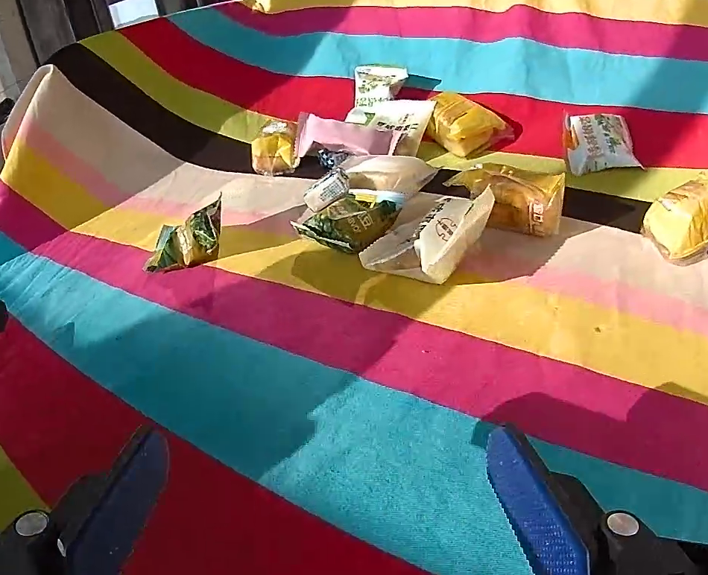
<question>Depth of the spot at x=235, y=375 from the viewer (m)?</question>
<answer>about 0.209 metres</answer>
<question>What's the camera depth reading for the spot at x=256, y=308 (m)?</question>
<answer>about 0.247 metres</answer>
<question>Depth estimate for the spot at x=464, y=328, please. In m, please.</question>
<answer>about 0.212 metres</answer>
